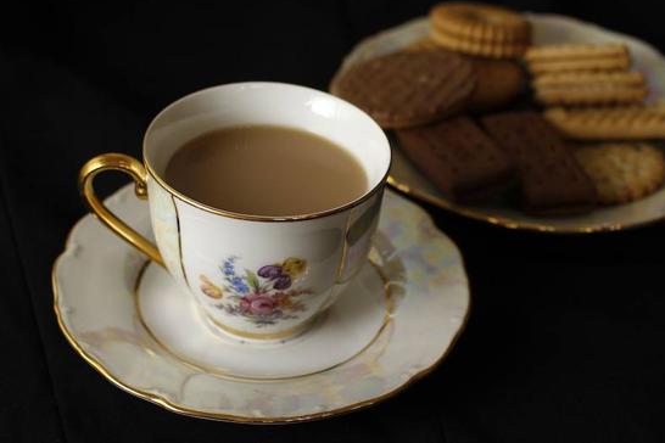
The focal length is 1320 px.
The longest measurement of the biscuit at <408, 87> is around 62mm.
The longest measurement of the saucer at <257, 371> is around 139mm.
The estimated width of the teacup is 85mm.
